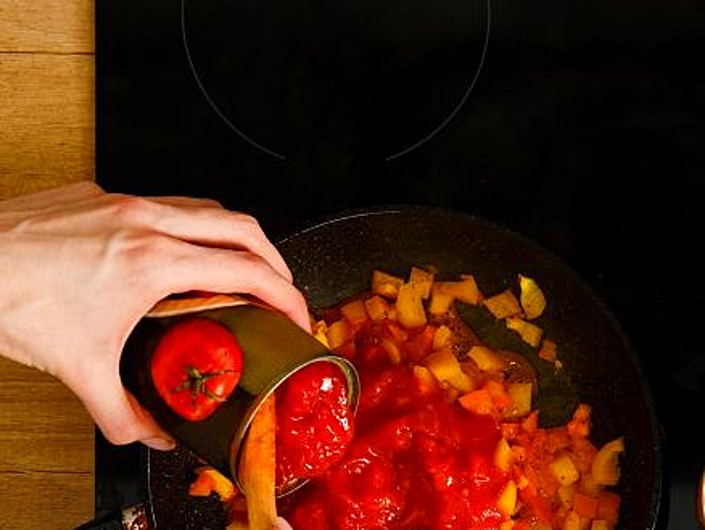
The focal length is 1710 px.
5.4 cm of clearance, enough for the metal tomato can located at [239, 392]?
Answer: No.
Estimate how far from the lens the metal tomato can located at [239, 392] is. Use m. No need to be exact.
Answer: 0.70
